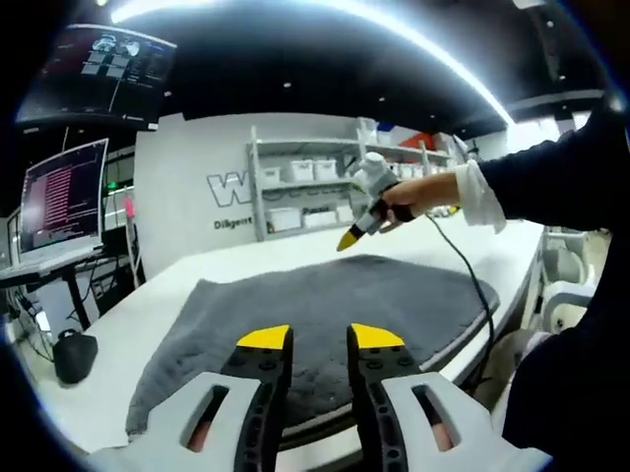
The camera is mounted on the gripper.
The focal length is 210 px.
How far away from the viewer does the spot at pixel (283, 113) sit? 292 cm
Now find how far the spot at pixel (190, 262) is from the spot at pixel (238, 362). 87 cm
quick q: the spot at pixel (296, 294) under 14 cm from the cam? Write 1 for yes and 0 for no. 0
